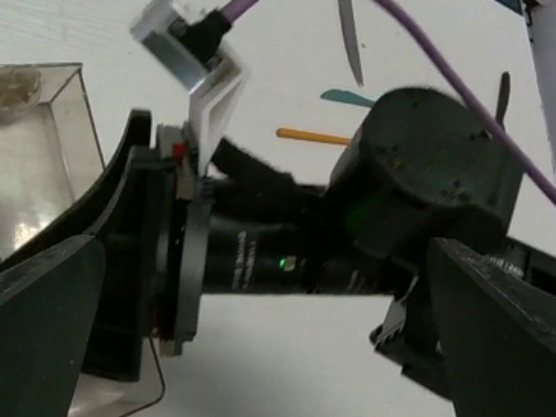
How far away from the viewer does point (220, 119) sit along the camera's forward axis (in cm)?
25.5

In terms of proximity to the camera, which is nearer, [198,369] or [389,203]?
[389,203]

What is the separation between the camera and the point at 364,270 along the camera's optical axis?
28.2 cm

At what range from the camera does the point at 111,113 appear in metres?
0.472

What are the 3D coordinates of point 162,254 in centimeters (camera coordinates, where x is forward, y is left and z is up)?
(24.5, 4.7, -1.9)

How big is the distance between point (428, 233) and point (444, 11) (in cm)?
64.8

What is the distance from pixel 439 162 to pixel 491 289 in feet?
0.445

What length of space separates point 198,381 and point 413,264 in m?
0.259

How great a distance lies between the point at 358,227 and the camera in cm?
25.1

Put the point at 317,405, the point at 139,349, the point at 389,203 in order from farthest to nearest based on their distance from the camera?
the point at 317,405
the point at 139,349
the point at 389,203

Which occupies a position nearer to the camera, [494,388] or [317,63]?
[494,388]

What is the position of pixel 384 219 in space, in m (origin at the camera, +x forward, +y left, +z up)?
(0.240, -0.043, -0.004)

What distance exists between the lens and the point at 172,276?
256mm

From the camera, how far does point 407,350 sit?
0.908ft

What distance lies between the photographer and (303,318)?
0.539m

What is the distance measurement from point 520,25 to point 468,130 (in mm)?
796

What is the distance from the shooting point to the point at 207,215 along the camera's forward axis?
0.252 meters

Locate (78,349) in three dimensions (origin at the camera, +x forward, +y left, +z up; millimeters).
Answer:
(137, 45, -32)

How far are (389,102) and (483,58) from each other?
2.188ft

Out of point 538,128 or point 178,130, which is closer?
point 178,130

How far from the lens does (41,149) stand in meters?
0.431

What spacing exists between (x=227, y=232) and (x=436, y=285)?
13.3 centimetres

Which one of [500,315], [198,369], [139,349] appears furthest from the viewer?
[198,369]
